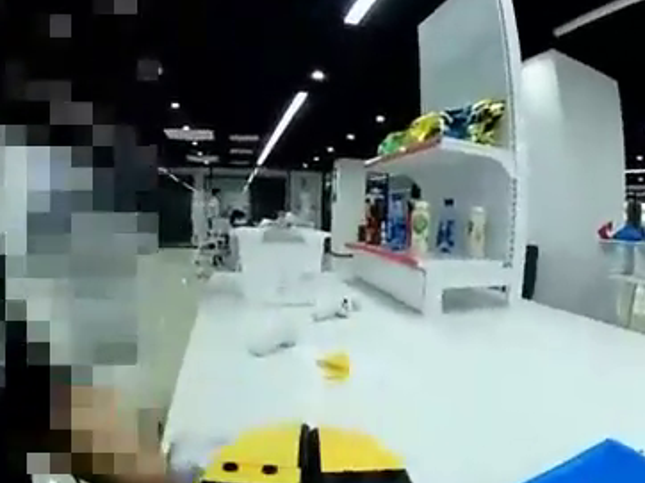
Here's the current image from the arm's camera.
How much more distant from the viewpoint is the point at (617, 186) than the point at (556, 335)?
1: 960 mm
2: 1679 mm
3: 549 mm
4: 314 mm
2
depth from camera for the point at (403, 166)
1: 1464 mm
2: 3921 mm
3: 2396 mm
1
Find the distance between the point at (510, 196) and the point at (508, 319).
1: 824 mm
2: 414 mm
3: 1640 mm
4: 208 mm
2
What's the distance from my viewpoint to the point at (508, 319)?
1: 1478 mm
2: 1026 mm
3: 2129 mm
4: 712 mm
2
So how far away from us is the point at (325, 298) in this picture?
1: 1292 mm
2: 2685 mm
1
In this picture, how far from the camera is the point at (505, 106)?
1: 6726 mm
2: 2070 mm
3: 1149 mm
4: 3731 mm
3
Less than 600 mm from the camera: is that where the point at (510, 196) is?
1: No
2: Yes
1
